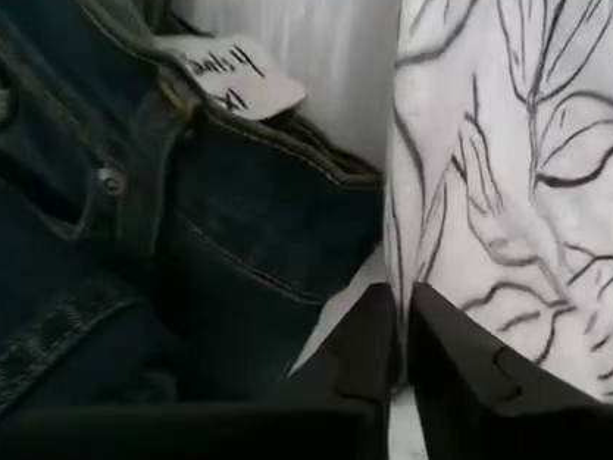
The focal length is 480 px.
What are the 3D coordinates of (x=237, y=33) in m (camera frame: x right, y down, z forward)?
(-0.024, -0.070, 0.171)

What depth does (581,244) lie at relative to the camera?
14.9 centimetres

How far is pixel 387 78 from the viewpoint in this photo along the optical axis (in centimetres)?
16.2

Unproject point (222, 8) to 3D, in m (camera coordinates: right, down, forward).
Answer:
(-0.029, -0.079, 0.172)

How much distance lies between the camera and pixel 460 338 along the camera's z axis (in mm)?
75

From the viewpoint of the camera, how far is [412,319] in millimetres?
92

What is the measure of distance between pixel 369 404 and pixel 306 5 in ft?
0.48

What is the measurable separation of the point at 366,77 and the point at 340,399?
0.426 ft

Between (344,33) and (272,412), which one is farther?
(344,33)

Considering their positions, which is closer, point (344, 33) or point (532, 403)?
point (532, 403)

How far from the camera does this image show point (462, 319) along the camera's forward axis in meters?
0.08

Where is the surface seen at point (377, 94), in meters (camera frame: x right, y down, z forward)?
(0.025, -0.047, 0.164)

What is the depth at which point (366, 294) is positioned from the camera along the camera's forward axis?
0.320ft

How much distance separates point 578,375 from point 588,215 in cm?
5.4

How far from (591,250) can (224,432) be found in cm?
15.1

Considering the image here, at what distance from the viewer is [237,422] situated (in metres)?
0.04

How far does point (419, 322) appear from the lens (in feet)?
0.28

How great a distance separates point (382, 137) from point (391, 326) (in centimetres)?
9.8

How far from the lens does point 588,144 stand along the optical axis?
0.478ft
